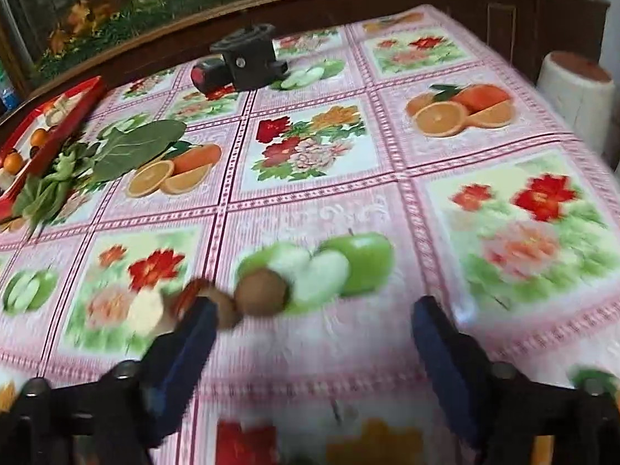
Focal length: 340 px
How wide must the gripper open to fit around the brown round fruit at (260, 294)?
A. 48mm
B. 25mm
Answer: B. 25mm
